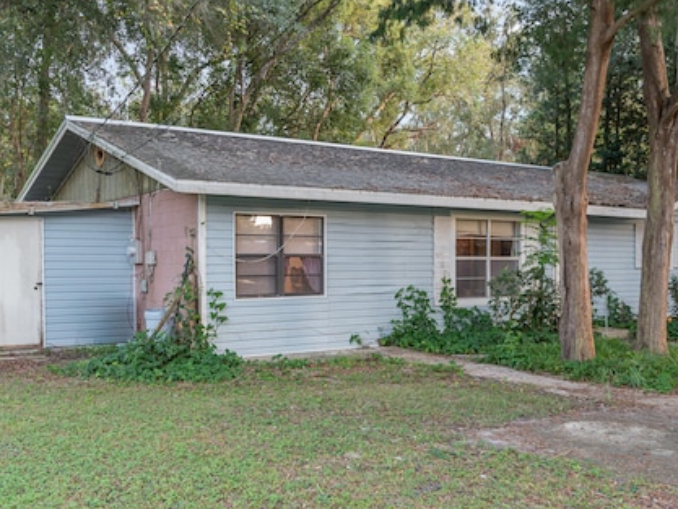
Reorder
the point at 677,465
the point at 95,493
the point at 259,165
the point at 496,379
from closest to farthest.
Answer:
the point at 95,493, the point at 677,465, the point at 496,379, the point at 259,165

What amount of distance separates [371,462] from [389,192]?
5235 millimetres

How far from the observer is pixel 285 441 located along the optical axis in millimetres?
4845

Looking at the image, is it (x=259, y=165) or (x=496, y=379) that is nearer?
(x=496, y=379)

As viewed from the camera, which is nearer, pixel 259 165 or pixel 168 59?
pixel 259 165

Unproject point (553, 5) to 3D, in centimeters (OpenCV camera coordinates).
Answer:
(295, -343, 890)

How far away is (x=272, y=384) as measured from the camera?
7117mm

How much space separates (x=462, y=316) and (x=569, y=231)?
2925 mm

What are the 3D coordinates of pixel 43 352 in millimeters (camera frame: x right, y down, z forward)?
(-4178, 1374, 9084)

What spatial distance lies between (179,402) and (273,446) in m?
1.78

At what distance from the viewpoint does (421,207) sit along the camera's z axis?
10205 millimetres

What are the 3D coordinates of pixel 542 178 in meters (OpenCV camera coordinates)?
(4.31, -1.63, 13.83)

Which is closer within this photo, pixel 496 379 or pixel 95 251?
pixel 496 379

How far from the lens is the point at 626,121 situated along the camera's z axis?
18.6 metres

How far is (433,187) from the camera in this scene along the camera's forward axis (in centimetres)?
1010

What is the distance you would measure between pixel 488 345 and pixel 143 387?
198 inches

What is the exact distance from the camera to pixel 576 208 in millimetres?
7939

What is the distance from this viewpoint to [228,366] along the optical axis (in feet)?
25.4

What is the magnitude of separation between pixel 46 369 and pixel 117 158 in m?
3.17

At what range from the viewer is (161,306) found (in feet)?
29.0

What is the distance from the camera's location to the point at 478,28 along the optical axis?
28.7ft

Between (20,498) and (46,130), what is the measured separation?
686 inches

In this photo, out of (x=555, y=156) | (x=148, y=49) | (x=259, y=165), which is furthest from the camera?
(x=555, y=156)
